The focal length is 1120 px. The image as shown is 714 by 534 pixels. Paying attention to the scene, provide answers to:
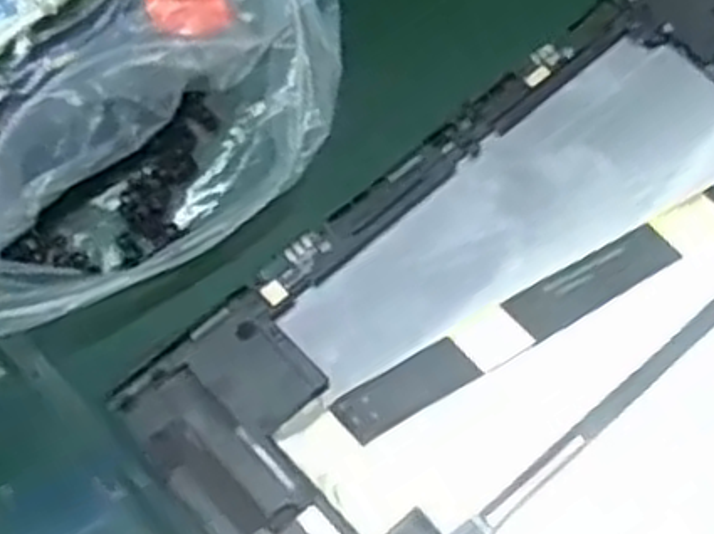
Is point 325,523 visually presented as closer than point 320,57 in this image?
Yes

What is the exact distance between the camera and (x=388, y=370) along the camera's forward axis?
0.281 meters

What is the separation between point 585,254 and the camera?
0.286 meters

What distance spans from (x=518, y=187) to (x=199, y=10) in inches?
4.68

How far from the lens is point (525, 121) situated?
307 mm

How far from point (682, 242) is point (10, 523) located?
0.616 feet

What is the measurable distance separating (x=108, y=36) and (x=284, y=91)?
5.4 cm

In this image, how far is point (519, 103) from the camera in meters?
0.309

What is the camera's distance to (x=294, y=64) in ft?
1.097

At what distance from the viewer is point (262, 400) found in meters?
0.280

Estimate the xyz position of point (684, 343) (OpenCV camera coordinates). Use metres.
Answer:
(0.083, 0.019, 0.274)

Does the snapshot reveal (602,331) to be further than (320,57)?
No

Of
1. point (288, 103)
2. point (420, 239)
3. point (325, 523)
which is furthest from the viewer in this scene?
point (288, 103)

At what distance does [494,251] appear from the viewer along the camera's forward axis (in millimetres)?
289

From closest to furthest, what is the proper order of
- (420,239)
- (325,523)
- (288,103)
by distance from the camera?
(325,523) → (420,239) → (288,103)

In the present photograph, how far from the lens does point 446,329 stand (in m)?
0.282

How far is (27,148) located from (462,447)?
155 mm

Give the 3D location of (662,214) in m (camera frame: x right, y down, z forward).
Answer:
(0.081, -0.014, 0.290)

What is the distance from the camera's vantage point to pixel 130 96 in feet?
1.103

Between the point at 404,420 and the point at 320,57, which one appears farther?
the point at 320,57

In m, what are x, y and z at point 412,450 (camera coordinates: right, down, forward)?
(0.014, 0.044, 0.271)

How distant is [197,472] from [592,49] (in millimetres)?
157

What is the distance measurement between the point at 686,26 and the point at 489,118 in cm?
6.4
